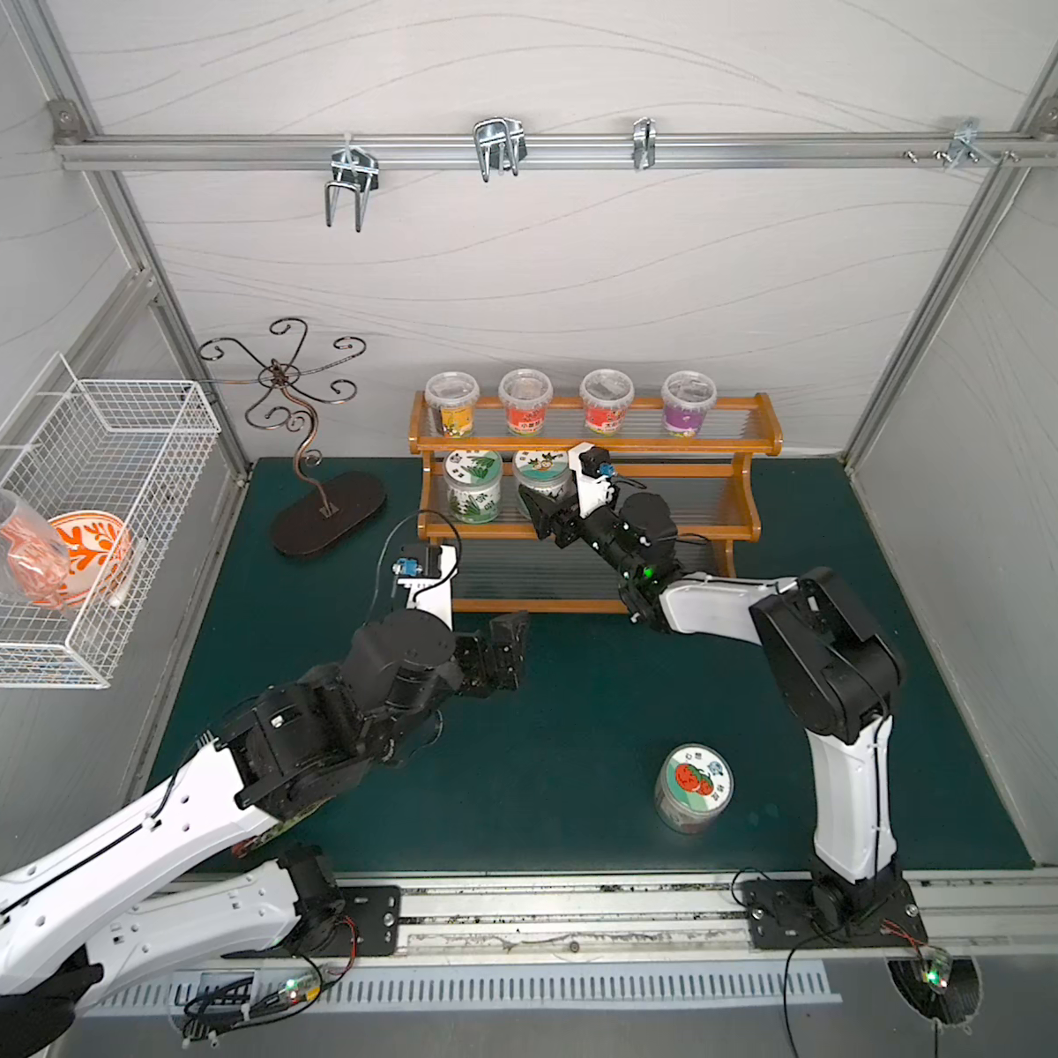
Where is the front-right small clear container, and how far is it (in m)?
(688, 394), 0.842 m
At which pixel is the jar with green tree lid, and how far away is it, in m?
(473, 475), 0.895 m
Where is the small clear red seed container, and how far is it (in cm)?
(525, 394), 83.7 cm
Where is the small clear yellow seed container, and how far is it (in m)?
(452, 395), 0.828 m
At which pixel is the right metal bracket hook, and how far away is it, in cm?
(964, 137), 78.9 cm
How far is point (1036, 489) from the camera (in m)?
0.843
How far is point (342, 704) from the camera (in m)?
0.489
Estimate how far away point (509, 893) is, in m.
0.780
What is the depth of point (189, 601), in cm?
109.3
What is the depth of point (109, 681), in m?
0.607
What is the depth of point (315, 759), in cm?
44.6
